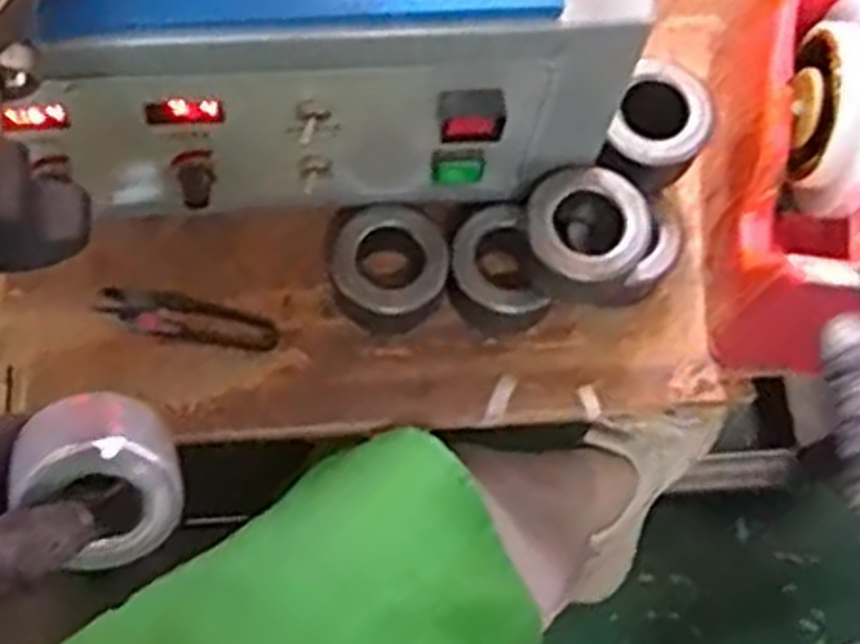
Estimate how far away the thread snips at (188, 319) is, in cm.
57.8
